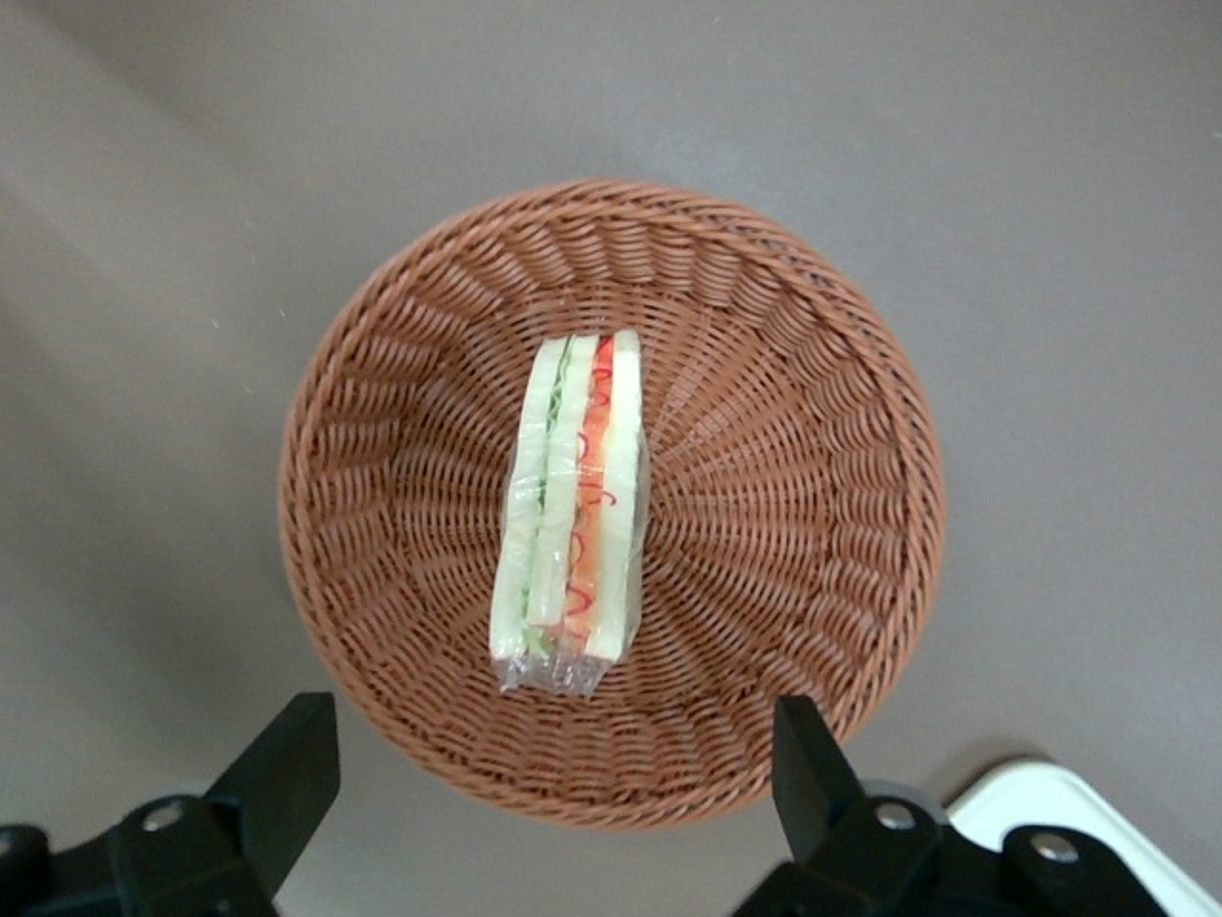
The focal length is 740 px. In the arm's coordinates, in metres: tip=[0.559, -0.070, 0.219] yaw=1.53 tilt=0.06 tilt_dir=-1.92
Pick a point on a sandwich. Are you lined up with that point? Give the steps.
Sandwich: pixel (569, 514)
Going straight down, the gripper lands at: (598, 572)
Gap right in the image ≈ -0.012 m
Gap up in the image ≈ 0.019 m
Image right, in the arm's axes = (cos(yaw), sin(yaw)) = (cos(1.53), sin(1.53)) = (0.041, 0.999)
Image up, in the arm's axes = (-sin(yaw), cos(yaw)) = (-0.999, 0.041)
Move = gap right × image right + gap up × image up = -0.012 × (0.041, 0.999) + 0.019 × (-0.999, 0.041) = (-0.019, -0.011) m
New position = tip + move = (0.559, -0.070) + (-0.019, -0.011) = (0.540, -0.081) m
Length of the move = √((-0.019)² + (-0.011)²) = 0.022 m
Lined up (within 0.02 m)? 0.022 ≥ 0.02, so no
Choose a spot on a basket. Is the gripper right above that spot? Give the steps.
Basket: pixel (802, 478)
Going straight down, the gripper lands at: (598, 572)
Gap right in the image ≈ 0.091 m
Gap up in the image ≈ 0.018 m
Image right, in the arm's axes = (cos(yaw), sin(yaw)) = (cos(1.53), sin(1.53)) = (0.041, 0.999)
Image up, in the arm's axes = (-sin(yaw), cos(yaw)) = (-0.999, 0.041)
Move = gap right × image right + gap up × image up = 0.091 × (0.041, 0.999) + 0.018 × (-0.999, 0.041) = (-0.014, 0.092) m
New position = tip + move = (0.559, -0.070) + (-0.014, 0.092) = (0.545, 0.022) m
Length of the move = √((-0.014)² + 0.092²) = 0.093 m
Lined up (within 0.02 m)? 0.093 ≥ 0.02, so no
